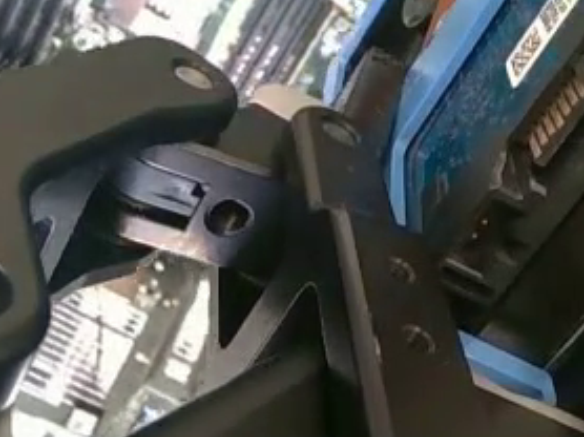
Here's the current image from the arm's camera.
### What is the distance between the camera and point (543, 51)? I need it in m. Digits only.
0.101

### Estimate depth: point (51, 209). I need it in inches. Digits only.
3.9

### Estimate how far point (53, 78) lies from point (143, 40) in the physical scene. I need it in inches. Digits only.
0.7

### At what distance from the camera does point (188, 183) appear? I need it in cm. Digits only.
10.8

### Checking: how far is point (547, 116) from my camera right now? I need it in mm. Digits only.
100

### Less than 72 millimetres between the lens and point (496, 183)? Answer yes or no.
No.

